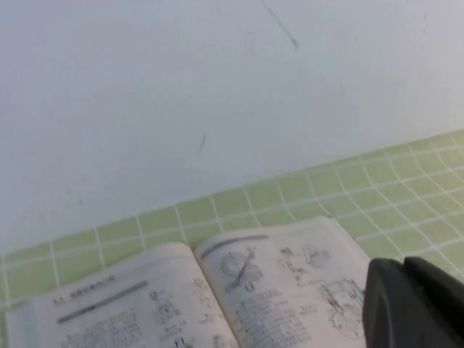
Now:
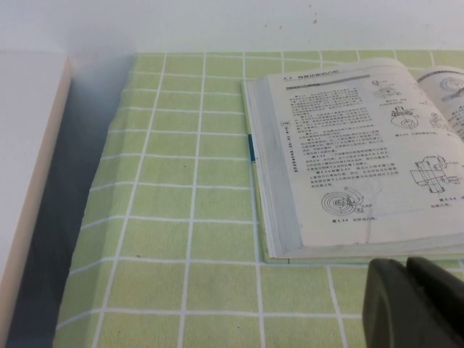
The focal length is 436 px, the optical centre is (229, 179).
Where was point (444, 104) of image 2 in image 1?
[228, 296]
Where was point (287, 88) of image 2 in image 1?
[58, 322]
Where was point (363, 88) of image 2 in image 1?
[141, 307]
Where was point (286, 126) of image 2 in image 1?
out of view
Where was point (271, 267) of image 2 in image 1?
out of view
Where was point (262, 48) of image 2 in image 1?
[26, 246]
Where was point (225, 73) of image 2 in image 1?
out of view
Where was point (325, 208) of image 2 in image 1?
out of view
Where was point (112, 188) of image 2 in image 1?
out of view
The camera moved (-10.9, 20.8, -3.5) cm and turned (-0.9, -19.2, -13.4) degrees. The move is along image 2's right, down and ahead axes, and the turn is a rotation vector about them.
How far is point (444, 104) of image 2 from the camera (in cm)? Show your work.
Match in image 1: (228, 296)
Lens distortion: small
Corrected for the turn = (228, 296) rotated by (0.9, 19.2, 13.4) degrees = (349, 308)
Disparity in y = 308 - 104 = 204 px
Pixels from centre = 308 - 179 = 129 px
Depth = (focal length × move down - pixels from centre × move ahead) / disparity = (436 × 20.8 - 129 × (-3.5)) / 204 = (9068.8 - (-451.5)) / 204 = 9520.3 / 204 = 46.7 cm
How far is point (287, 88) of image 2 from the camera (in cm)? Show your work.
Match in image 1: (58, 322)
Lens distortion: small
Corrected for the turn = (58, 322) rotated by (0.9, 19.2, 13.4) degrees = (187, 280)
Disparity in y = 280 - 88 = 192 px
Pixels from centre = 280 - 179 = 101 px
Depth = (focal length × move down - pixels from centre × move ahead) / disparity = (436 × 20.8 - 101 × (-3.5)) / 192 = (9068.8 - (-353.5)) / 192 = 9422.3 / 192 = 49.1 cm
